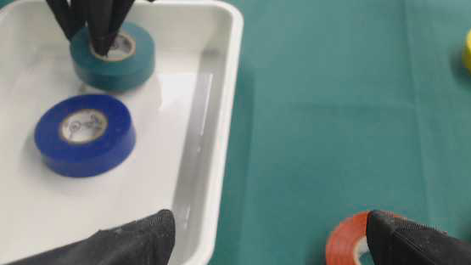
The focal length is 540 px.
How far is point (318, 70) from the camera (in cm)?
49.8
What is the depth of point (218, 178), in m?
0.371
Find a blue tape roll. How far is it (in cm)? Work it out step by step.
Location: (83, 136)
Opposite edges: (38, 149), (131, 122)
Size in the image = √((131 − 38)² + (149 − 122)²) = 97 px
Real size ≈ 7.2 cm
Distance = focal length × real size / size in the image = 540 × 7.2 / 97 = 40.1 cm
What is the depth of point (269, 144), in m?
0.443
